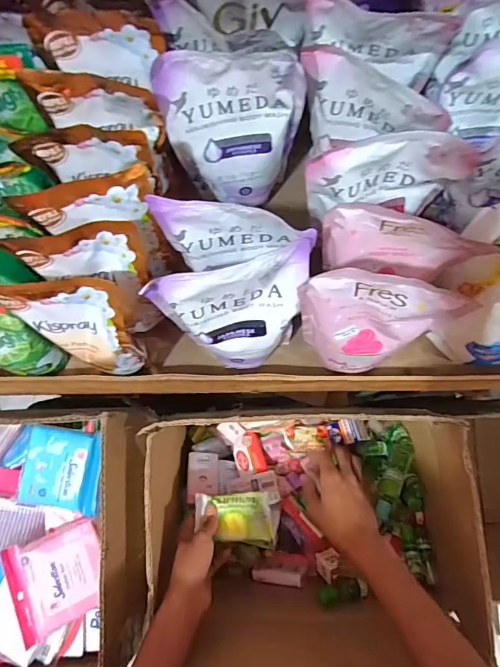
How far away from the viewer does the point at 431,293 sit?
31.5cm

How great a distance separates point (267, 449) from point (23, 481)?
38.3 centimetres

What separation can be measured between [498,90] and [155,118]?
31.0 cm

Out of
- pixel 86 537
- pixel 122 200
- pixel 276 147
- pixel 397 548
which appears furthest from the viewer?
pixel 397 548

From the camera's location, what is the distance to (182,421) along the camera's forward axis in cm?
49.4

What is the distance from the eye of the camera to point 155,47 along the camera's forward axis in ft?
1.250

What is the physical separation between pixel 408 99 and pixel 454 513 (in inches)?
18.74

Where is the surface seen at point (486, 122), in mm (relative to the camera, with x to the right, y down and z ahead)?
(230, -205, 407)

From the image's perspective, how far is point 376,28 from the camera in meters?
0.362

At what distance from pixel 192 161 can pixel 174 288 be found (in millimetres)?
194

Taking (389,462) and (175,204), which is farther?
(389,462)

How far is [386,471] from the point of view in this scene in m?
0.655

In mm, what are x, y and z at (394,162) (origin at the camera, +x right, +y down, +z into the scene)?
(123, -145, 355)

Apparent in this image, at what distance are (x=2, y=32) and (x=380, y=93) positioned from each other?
37.3 cm

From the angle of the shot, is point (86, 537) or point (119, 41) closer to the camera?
point (119, 41)

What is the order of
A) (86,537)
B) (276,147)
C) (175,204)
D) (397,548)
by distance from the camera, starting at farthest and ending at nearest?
1. (397,548)
2. (86,537)
3. (276,147)
4. (175,204)

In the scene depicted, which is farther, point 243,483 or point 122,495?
point 243,483

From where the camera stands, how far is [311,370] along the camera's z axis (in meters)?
0.473

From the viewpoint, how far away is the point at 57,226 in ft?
1.191

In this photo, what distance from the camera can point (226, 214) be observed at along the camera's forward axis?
0.331m

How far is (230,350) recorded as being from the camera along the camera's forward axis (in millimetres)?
417

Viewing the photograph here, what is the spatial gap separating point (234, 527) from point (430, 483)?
11.56 inches

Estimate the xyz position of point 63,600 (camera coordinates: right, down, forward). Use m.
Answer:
(-0.204, 0.292, 0.459)
